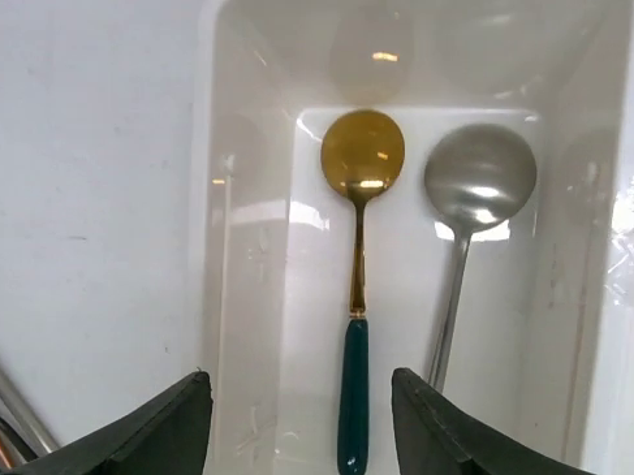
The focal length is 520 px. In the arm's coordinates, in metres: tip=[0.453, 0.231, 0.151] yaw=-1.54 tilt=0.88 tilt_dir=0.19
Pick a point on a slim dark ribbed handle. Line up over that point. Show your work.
Slim dark ribbed handle: pixel (352, 440)
Going straight down, the gripper lands at: (350, 350)
Offset right in the picture ≈ 0.001 m
Offset up in the picture ≈ -0.045 m
Picture right, in the arm's axes = (cos(yaw), sin(yaw)) = (cos(-1.54), sin(-1.54)) = (0.031, -1.000)
Picture up, in the arm's axes = (-sin(yaw), cos(yaw)) = (1.000, 0.031)
Move = offset right * picture right + offset up * picture up = 0.001 * (0.031, -1.000) + (-0.045) * (1.000, 0.031) = (-0.045, -0.002) m
Target = tip + move = (0.453, 0.231) + (-0.045, -0.002) = (0.408, 0.229) m
Length of the move = sqrt((-0.045)^2 + (-0.002)^2) = 0.045 m
Lined up before the move (within 0.02 m)? 0.045 >= 0.02, so no
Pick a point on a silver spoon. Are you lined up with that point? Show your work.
Silver spoon: pixel (479, 177)
Going straight down, the gripper lands at: (350, 350)
Offset right in the picture ≈ 0.061 m
Offset up in the picture ≈ 0.080 m
Picture right, in the arm's axes = (cos(yaw), sin(yaw)) = (cos(-1.54), sin(-1.54)) = (0.031, -1.000)
Picture up, in the arm's axes = (-sin(yaw), cos(yaw)) = (1.000, 0.031)
Move = offset right * picture right + offset up * picture up = 0.061 * (0.031, -1.000) + 0.080 * (1.000, 0.031) = (0.082, -0.059) m
Target = tip + move = (0.453, 0.231) + (0.082, -0.059) = (0.535, 0.172) m
Length of the move = sqrt(0.082^2 + (-0.059)^2) = 0.101 m
Lined up (within 0.02 m)? 0.101 >= 0.02, so no
